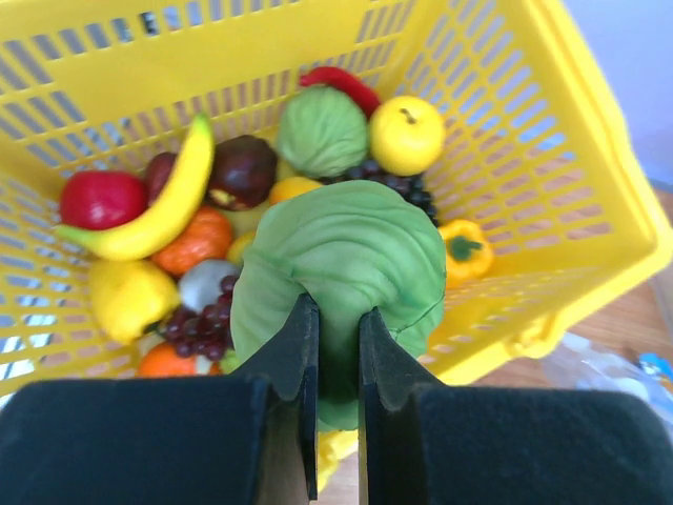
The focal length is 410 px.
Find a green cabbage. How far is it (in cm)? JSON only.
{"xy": [323, 130], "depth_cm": 40.4}
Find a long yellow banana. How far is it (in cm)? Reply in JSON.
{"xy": [153, 230], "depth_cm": 35.4}
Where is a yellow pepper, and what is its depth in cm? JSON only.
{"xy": [134, 294], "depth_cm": 36.0}
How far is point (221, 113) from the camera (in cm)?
40.2
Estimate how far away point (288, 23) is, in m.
0.333
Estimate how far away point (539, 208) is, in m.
0.374
